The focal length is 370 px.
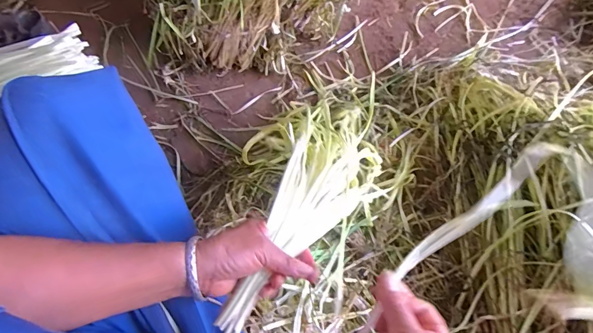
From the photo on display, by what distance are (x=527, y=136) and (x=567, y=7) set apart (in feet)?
1.68

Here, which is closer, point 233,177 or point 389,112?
point 233,177

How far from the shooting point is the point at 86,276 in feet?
1.09

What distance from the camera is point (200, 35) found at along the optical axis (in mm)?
777

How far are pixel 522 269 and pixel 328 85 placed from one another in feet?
1.71

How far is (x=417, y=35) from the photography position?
914mm

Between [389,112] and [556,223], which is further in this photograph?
[389,112]

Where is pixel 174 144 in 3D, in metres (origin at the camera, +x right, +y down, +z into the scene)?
(-0.268, -0.049, 0.822)

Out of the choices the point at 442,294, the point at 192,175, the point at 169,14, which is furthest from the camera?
the point at 192,175

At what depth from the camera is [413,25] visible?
932 millimetres

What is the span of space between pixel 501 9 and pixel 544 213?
611mm

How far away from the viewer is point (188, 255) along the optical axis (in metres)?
0.36

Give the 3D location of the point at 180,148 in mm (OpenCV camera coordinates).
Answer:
(-257, -40, 822)

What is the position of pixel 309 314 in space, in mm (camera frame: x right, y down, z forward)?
(18, 200, 505)

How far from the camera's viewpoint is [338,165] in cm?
52.2

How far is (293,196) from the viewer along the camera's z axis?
44.5 cm

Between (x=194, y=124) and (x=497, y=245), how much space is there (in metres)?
0.64

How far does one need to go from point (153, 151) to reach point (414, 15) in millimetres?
781

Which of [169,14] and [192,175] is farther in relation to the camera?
[192,175]

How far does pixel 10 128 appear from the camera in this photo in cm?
34.9

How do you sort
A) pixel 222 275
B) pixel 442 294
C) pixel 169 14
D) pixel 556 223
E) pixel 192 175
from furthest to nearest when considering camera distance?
pixel 192 175
pixel 169 14
pixel 442 294
pixel 556 223
pixel 222 275

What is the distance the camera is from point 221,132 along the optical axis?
0.82m

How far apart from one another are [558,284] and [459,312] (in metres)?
0.14
